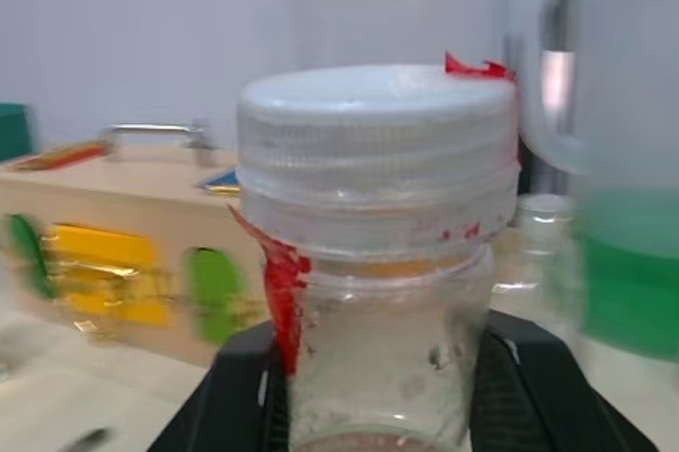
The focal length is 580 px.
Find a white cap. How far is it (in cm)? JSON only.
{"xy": [371, 160], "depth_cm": 6.3}
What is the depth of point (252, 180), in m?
0.071
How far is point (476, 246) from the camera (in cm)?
7.1
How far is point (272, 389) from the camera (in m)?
0.072
